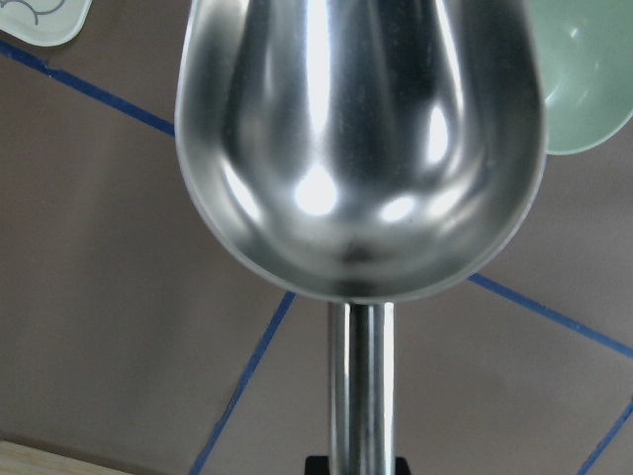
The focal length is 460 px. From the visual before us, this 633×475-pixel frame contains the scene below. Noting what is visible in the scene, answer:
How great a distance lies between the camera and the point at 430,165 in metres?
0.132

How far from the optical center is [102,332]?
429 mm

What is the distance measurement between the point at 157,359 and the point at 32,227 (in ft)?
0.539

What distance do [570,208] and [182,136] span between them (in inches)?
16.17

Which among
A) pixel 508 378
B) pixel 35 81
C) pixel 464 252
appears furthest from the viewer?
pixel 508 378

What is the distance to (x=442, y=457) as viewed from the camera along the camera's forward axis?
503 millimetres

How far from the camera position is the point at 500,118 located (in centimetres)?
13.5

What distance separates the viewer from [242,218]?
0.428ft

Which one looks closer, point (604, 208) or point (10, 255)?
point (10, 255)

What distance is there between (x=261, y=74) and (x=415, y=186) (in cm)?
5.5

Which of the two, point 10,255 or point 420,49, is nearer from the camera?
point 420,49

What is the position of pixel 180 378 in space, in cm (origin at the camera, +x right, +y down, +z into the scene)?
(-13.5, 14.0, 44.9)

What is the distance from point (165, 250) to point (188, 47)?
302 mm

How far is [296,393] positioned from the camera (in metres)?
0.465

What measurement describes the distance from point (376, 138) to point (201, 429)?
16.85 inches

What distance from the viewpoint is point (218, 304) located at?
432mm

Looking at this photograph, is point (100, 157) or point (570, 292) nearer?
point (100, 157)

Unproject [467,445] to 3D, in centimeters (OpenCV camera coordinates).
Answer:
(16.4, 23.0, 50.1)

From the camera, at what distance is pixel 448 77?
13.3 centimetres

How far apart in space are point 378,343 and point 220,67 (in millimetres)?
90

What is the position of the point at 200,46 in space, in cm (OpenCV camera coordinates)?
(-3.5, -5.6, 13.5)

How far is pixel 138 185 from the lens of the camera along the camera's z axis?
0.395 m

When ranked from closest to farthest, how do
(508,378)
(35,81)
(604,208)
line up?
1. (35,81)
2. (604,208)
3. (508,378)
